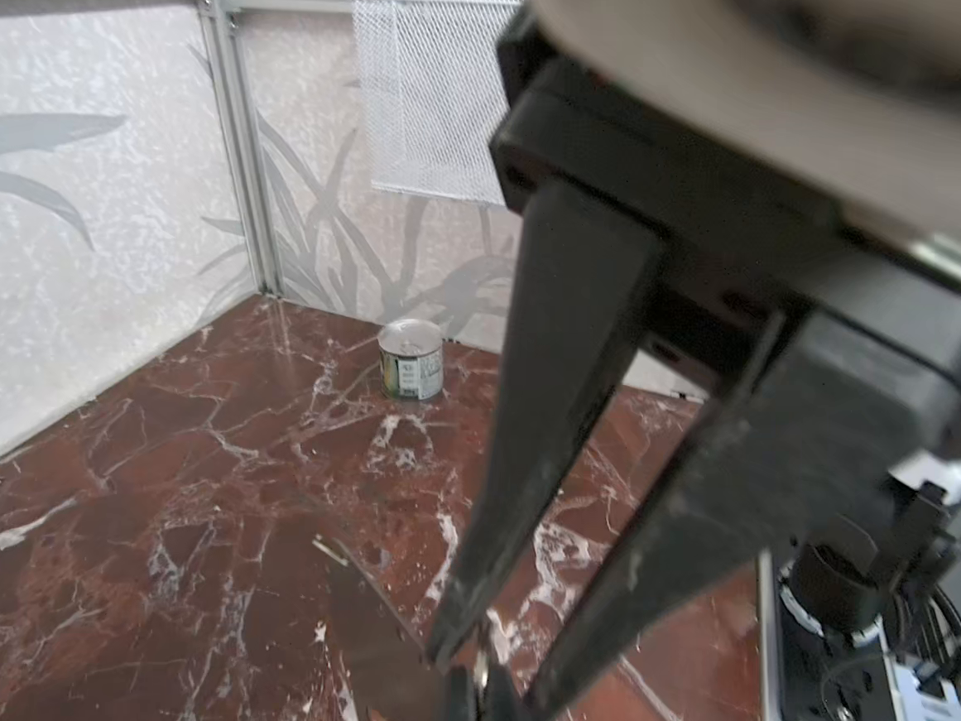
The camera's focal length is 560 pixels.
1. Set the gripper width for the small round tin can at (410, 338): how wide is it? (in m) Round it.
0.07 metres
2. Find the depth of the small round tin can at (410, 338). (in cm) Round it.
Approximately 64 centimetres.
